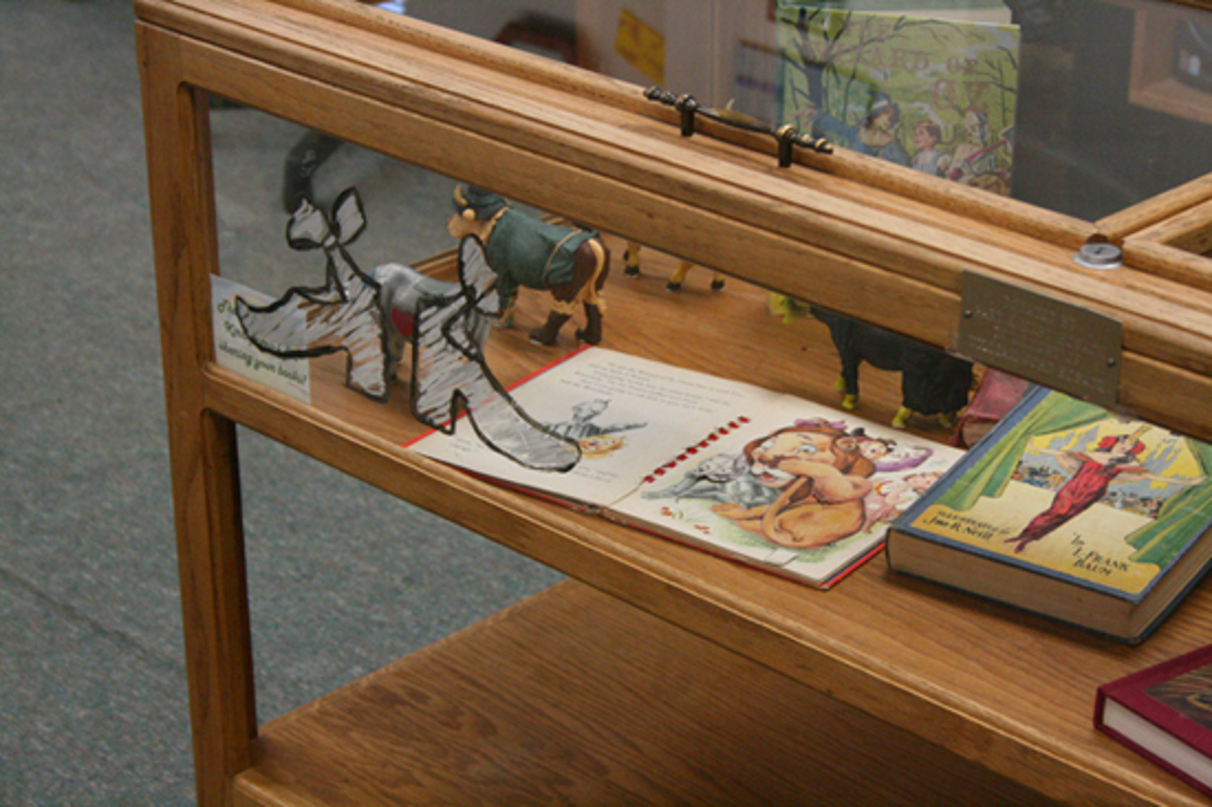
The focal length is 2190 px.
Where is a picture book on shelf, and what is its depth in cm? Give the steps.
Position in the image: (715, 464)
Endpoints: (415, 442), (913, 499)
Span in the image = sqrt((913 - 415)^2 + (499 - 442)^2) = 501 px
Physical span ≈ 35.1 cm
Depth = focal length * physical span / span in the image = 2190 * 35.1 / 501 = 153.4 cm
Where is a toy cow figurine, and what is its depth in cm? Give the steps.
Position in the image: (536, 261)
Endpoints: (455, 192), (600, 314)
Span in the image = sqrt((600 - 455)^2 + (314 - 192)^2) = 189 px
Physical span ≈ 13.2 cm
Depth = focal length * physical span / span in the image = 2190 * 13.2 / 189 = 153.0 cm
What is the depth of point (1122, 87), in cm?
133.0
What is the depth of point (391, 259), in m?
1.570
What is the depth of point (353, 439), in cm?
157.9
